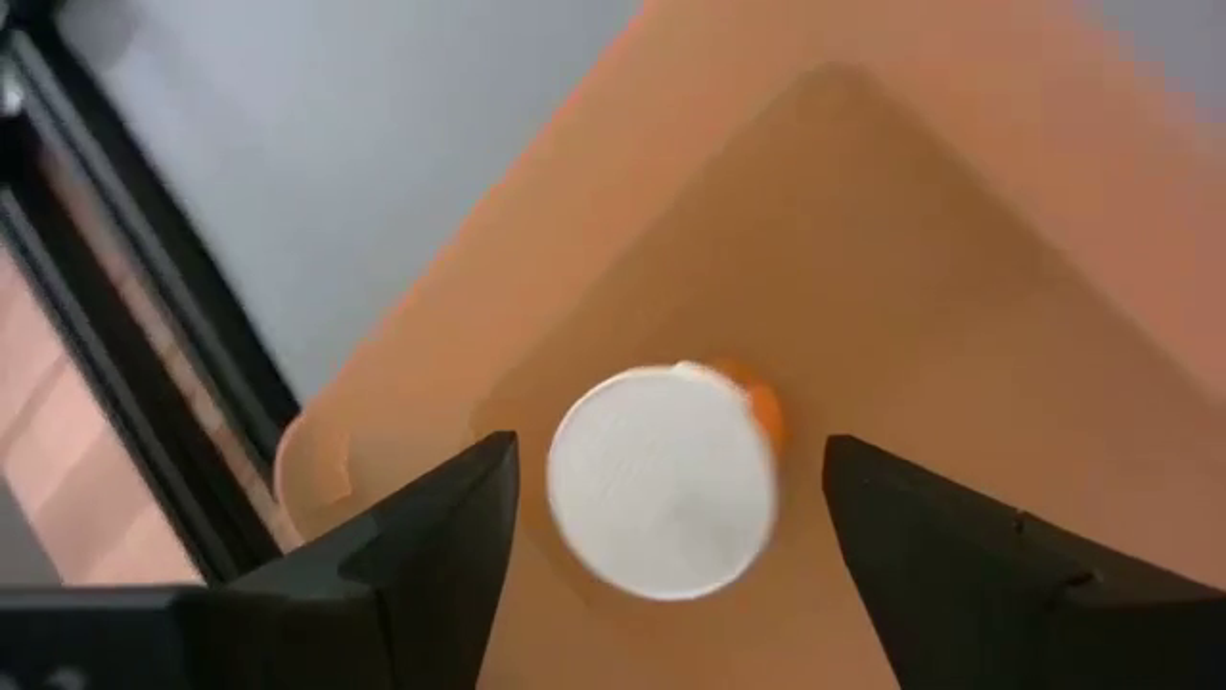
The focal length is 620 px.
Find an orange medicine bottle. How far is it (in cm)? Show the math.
Location: (667, 478)
Endpoints: (651, 598), (673, 365)
Size in pixels = sqrt((673 - 651)^2 + (598 - 365)^2) = 234 px
Real size ≈ 4.9 cm
Distance = focal length * real size / size in pixels = 620 * 4.9 / 234 = 13.0 cm
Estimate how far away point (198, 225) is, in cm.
25.0
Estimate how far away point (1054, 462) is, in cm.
15.8
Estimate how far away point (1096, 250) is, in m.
0.152
